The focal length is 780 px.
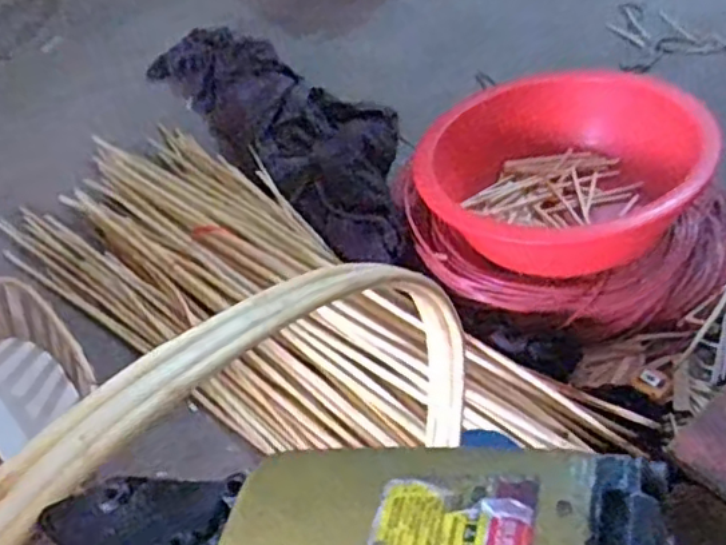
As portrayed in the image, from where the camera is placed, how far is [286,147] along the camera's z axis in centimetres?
150.9

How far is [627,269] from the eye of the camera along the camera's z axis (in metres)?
1.171

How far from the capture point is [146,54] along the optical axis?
1.832 meters

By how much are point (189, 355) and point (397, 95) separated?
1.531 meters

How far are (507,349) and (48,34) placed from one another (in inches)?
59.88

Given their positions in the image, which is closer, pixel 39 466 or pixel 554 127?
pixel 39 466

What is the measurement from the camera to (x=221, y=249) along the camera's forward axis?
1295mm

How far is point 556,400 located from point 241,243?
0.577 metres

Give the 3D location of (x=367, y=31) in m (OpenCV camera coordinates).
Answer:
(0.013, -0.591, 1.952)

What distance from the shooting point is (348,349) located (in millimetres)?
1098

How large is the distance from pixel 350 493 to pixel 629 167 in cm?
127.4

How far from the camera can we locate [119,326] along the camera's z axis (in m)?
1.249

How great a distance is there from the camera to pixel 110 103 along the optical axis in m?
1.746

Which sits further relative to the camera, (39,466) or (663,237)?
(663,237)

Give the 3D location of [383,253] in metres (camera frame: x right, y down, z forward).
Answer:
(0.033, -0.029, 1.221)

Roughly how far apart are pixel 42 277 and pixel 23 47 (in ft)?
2.765

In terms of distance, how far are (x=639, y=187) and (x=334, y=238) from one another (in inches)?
21.12

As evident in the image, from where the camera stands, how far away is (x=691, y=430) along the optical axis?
788 mm

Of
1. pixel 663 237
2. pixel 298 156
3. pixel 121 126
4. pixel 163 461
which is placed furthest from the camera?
pixel 121 126

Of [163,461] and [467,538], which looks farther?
[163,461]

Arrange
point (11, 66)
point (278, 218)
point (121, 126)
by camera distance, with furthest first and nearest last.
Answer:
point (11, 66) → point (121, 126) → point (278, 218)

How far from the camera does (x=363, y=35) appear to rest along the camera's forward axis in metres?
1.939

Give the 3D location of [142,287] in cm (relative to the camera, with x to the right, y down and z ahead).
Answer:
(-35.3, 2.6, 128.7)
